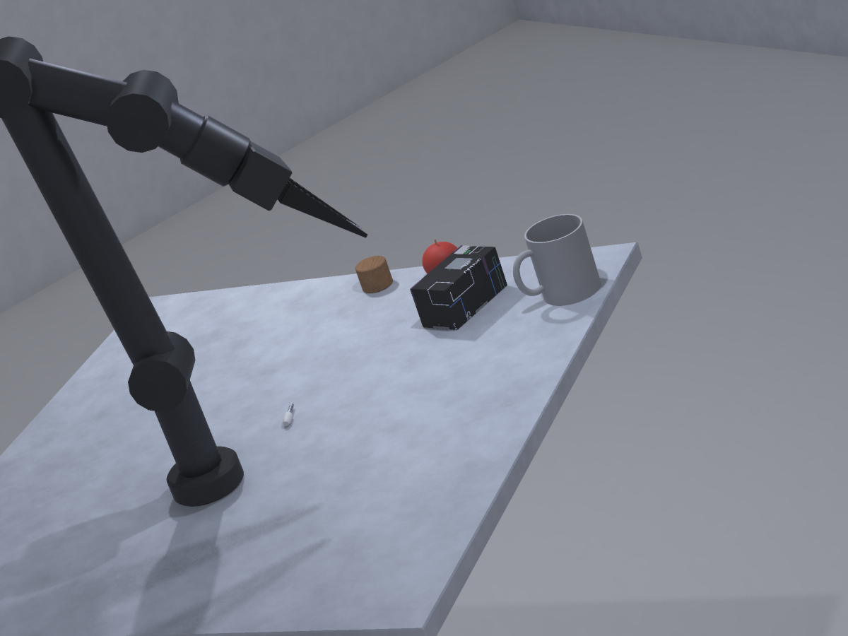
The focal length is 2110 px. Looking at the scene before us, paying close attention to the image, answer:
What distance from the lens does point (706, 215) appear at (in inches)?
206.57

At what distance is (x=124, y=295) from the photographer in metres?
2.713

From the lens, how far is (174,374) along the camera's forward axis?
2744 mm

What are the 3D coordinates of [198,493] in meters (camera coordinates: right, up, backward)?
(-0.301, -0.235, -2.814)

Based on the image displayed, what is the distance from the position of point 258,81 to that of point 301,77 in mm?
155

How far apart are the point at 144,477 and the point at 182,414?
0.202 m

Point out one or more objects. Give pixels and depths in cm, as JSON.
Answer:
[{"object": "cylinder", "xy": [374, 274], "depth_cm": 325.1}, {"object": "box", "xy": [458, 287], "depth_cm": 305.8}]

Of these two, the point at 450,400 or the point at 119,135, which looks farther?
the point at 450,400

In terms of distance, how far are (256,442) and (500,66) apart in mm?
3899

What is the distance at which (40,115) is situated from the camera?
2614 millimetres

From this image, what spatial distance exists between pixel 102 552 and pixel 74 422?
16.90 inches

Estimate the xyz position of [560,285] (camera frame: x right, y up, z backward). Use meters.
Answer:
(0.195, 0.046, -3.012)

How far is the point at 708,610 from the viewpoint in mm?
3786

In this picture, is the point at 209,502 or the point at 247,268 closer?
the point at 209,502

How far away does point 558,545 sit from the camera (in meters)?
4.125

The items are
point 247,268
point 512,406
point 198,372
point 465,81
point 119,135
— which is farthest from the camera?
point 465,81

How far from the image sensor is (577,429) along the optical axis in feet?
14.773

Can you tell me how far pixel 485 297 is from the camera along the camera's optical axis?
122.31 inches
